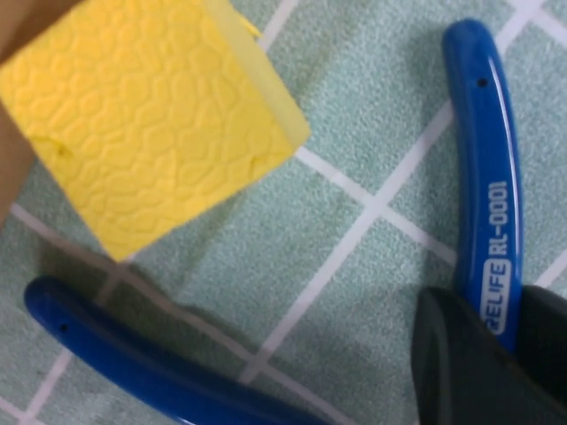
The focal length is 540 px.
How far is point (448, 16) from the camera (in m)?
0.107
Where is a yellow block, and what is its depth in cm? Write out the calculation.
Location: (152, 106)
Edges: (51, 171), (250, 35)
Span in pixels = sqrt((250 - 51)**2 + (171 - 35)**2) = 241 px
Physical span ~ 4.1 cm
Depth = focal length * physical span / span in pixels = 540 * 4.1 / 241 = 9.2 cm
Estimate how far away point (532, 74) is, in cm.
10.7
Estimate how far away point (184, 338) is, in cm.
13.2
